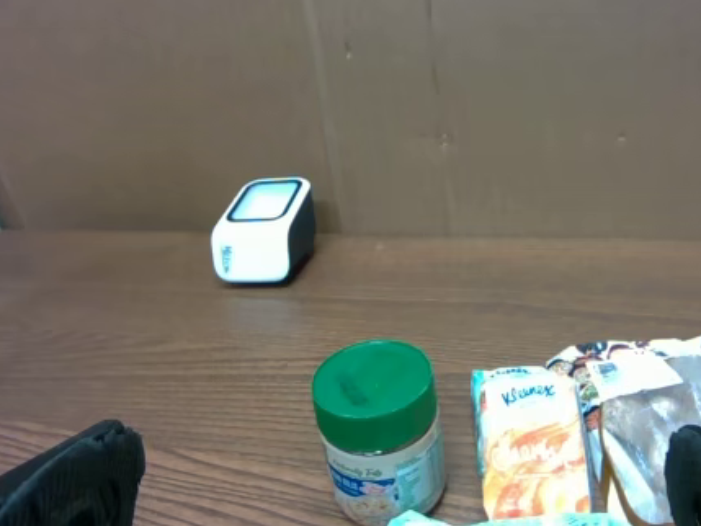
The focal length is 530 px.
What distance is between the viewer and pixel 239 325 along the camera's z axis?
1.720 ft

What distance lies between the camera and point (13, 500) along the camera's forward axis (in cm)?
7.3

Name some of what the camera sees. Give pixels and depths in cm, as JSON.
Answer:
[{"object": "orange tissue pack", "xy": [531, 438], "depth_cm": 26.8}, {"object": "green-lidded jar", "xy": [378, 430], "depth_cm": 25.8}]

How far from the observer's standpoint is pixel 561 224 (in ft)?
1.902

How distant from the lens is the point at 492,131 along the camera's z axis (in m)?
0.565

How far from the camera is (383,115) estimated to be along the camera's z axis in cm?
60.9

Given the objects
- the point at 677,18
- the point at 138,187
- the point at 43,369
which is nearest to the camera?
the point at 677,18

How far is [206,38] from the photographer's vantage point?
0.660 m

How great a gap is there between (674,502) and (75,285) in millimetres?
712

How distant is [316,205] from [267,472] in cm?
41.3

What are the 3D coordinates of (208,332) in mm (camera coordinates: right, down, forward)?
(-133, 66, 524)

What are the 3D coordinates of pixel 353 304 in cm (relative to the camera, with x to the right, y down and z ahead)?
(0.5, 4.1, 52.6)

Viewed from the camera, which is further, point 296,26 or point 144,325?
point 296,26

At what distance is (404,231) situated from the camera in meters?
0.666

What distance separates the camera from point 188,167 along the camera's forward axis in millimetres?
766

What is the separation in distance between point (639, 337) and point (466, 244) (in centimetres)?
24.8

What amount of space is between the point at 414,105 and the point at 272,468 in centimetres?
40.8

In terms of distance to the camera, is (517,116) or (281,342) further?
(517,116)
